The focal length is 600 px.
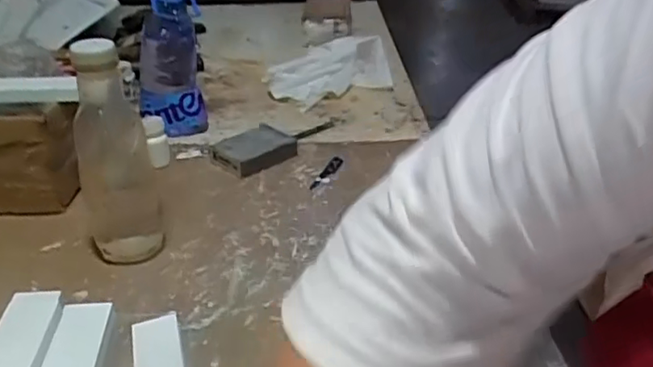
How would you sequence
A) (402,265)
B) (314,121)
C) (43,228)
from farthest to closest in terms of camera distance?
(314,121), (43,228), (402,265)

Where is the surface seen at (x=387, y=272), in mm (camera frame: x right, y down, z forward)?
(24, 36, 242)

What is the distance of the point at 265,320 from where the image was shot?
0.56 metres

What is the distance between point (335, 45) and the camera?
1015 millimetres

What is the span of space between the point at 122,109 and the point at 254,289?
22.1cm

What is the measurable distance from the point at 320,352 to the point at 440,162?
0.09 m

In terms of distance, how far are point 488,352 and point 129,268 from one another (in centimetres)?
46.6

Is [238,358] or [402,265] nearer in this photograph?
[402,265]

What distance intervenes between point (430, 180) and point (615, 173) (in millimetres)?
68

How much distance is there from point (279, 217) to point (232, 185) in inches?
4.44

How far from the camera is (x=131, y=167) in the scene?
25.05 inches

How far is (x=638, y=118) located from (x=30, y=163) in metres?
0.67

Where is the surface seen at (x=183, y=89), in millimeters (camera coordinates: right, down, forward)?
(-221, -144, 922)

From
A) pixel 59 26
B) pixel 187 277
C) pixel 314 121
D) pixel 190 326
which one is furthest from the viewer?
pixel 59 26

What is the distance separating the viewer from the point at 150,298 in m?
0.60

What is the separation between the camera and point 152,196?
650 millimetres

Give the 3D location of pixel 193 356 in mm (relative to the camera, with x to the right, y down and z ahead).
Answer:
(-118, 154, 524)

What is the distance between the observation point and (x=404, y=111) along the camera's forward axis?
37.58 inches

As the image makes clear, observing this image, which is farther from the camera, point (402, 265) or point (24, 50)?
point (24, 50)

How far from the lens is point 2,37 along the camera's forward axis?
1.25 m

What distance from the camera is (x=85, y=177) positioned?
0.62 meters

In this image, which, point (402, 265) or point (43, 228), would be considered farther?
point (43, 228)

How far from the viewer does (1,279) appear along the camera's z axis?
2.002 ft
